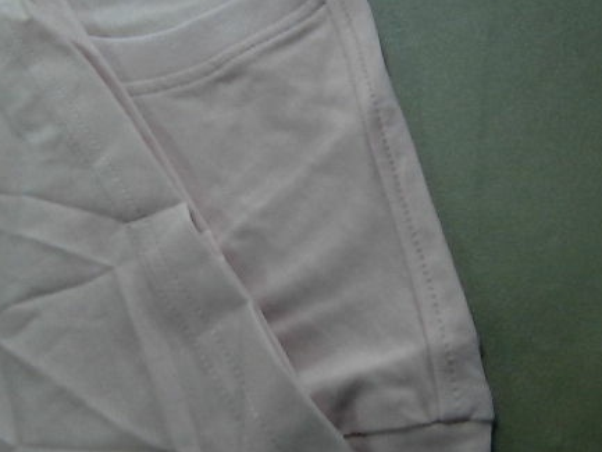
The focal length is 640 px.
depth reading for the spot at x=117, y=385 (mm): 182
the spot at x=460, y=365 vs the spot at x=43, y=220 farther: spot at x=43, y=220
the spot at x=110, y=170 distance to camera (mm): 199
the spot at x=148, y=346 distance from lens (mm): 182
